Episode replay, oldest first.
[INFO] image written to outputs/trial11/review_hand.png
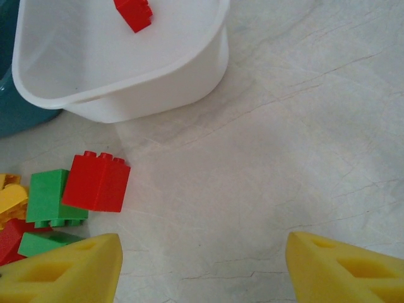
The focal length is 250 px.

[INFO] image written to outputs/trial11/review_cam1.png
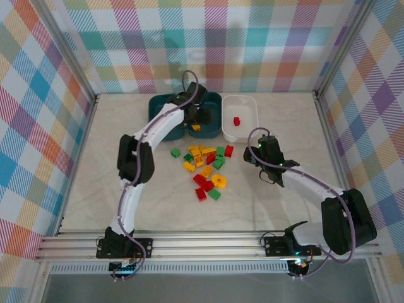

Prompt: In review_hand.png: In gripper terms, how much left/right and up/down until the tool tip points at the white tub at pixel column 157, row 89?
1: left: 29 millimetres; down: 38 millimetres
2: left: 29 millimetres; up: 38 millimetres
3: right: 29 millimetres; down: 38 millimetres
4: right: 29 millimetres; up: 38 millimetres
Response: 2

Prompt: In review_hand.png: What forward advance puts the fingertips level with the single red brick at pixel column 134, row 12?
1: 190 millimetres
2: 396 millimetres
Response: 1

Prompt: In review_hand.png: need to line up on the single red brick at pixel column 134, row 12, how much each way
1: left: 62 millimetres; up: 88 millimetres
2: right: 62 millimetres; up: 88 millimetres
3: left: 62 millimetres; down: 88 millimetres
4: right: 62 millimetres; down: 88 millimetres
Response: 1

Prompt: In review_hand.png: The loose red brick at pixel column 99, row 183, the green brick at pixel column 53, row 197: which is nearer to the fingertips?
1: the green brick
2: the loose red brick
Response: 2

